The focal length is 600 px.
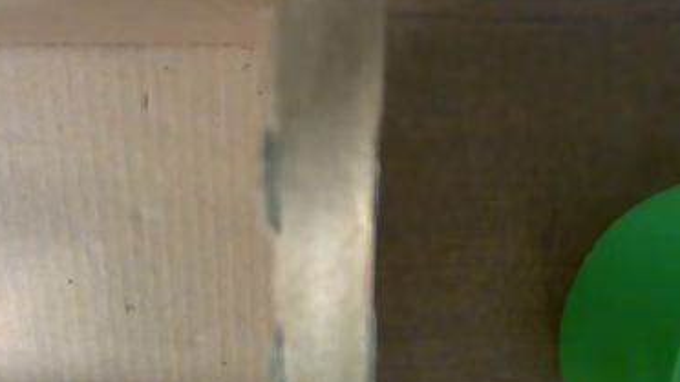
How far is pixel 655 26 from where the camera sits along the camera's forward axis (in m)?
0.161

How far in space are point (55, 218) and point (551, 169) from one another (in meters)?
0.129

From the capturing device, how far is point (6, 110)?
0.147 m

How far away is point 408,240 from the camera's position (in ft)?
0.519

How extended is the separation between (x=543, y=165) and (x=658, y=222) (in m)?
0.031

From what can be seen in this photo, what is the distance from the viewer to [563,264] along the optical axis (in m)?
0.160

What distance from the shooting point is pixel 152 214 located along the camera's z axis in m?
0.151

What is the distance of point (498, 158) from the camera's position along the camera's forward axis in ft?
0.522

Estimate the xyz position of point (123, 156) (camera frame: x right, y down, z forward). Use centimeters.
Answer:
(-5.5, -0.9, 15.0)

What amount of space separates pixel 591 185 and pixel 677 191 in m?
0.021

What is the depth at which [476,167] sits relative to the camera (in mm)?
159

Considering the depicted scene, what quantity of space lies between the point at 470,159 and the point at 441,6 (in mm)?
41

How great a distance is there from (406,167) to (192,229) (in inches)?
2.28

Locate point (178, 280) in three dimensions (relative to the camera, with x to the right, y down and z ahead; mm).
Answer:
(-42, 23, 151)

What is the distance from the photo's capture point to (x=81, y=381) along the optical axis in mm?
149

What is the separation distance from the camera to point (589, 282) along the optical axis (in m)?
0.150

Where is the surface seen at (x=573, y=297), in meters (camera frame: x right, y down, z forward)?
(0.062, 0.028, 0.156)
